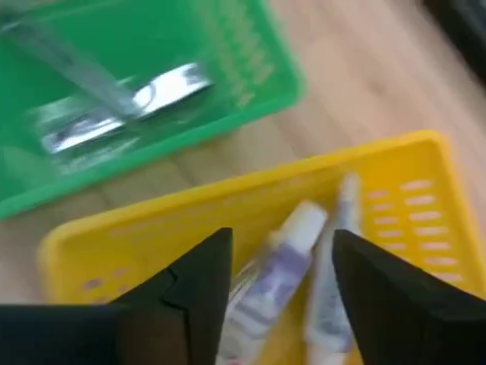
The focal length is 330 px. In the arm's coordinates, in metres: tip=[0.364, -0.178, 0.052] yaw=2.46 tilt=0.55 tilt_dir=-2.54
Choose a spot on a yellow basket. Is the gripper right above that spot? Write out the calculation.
Yellow basket: at (240, 193)
Going straight down, the gripper lands at: (265, 239)
Gap right in the picture ≈ -0.015 m
Gap up in the picture ≈ 0.016 m
Picture right, in the arm's axes = (cos(yaw), sin(yaw)) = (cos(2.46), sin(2.46)) = (-0.777, 0.630)
Picture up, in the arm's axes = (-sin(yaw), cos(yaw)) = (-0.630, -0.777)
Move = gap right × picture right + gap up × picture up = -0.015 × (-0.777, 0.630) + 0.016 × (-0.630, -0.777) = (0.002, -0.022) m
New position = tip + move = (0.364, -0.178) + (0.002, -0.022) = (0.366, -0.200) m
Length of the move = √(0.002² + (-0.022)²) = 0.022 m
Lined up (within 0.02 m)? 0.022 ≥ 0.02, so no
